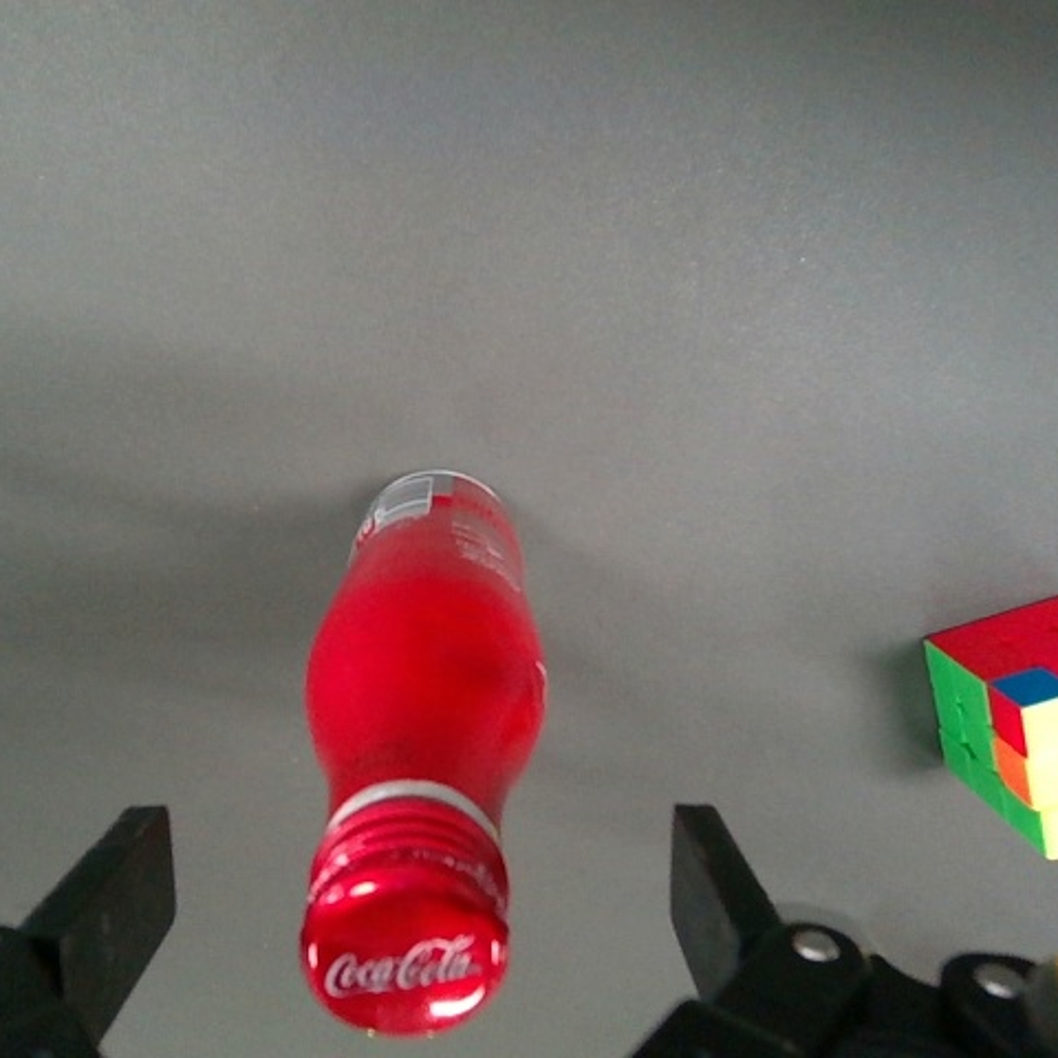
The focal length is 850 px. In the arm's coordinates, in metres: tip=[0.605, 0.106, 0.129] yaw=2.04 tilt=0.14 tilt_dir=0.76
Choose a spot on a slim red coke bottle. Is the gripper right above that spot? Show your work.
Slim red coke bottle: pixel (419, 752)
Where the gripper would land: (413, 821)
Offset right in the image ≈ 0.002 m
Offset up in the image ≈ 0.021 m
Image right, in the arm's axes = (cos(yaw), sin(yaw)) = (cos(2.04), sin(2.04)) = (-0.452, 0.892)
Image up, in the arm's axes = (-sin(yaw), cos(yaw)) = (-0.892, -0.452)
Move = offset right × image right + offset up × image up = 0.002 × (-0.452, 0.892) + 0.021 × (-0.892, -0.452) = (-0.020, -0.008) m
Goal = tip + move = (0.605, 0.106) + (-0.020, -0.008) = (0.585, 0.098) m
Length of the move = √((-0.020)² + (-0.008)²) = 0.022 m
Lined up (within 0.02 m)? 0.022 ≥ 0.02, so no
